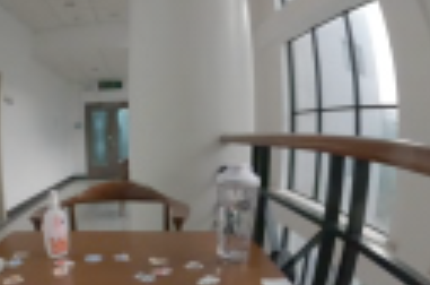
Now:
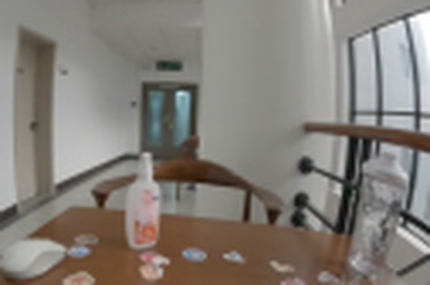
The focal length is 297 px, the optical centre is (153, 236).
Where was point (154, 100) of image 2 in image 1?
[97, 120]
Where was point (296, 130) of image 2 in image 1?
[213, 142]
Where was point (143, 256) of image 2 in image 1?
[57, 261]
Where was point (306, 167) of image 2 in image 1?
hidden
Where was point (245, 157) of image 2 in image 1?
[168, 173]
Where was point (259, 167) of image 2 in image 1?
[181, 181]
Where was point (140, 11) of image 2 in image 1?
[80, 35]
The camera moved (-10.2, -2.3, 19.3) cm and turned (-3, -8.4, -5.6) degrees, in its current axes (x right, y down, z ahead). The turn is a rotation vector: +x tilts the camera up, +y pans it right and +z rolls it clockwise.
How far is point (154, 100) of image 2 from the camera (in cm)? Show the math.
Same point in image 1: (97, 120)
Lens distortion: too large to triangulate
Estimated depth ≈ 677.4 cm
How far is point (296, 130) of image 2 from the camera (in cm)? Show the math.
Same point in image 1: (213, 142)
Lens distortion: too large to triangulate
Estimated depth ≈ 128.7 cm
